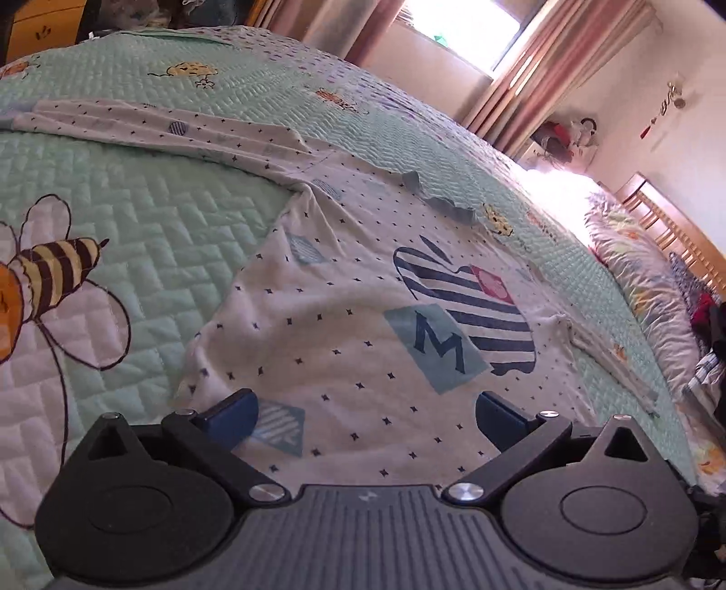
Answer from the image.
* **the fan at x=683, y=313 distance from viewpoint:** no fan in view
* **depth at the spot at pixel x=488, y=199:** 62.4 centimetres
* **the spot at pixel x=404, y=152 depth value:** 54.1 centimetres
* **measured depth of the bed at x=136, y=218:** 17.7 centimetres
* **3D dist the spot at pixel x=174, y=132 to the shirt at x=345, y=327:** 26.1 centimetres
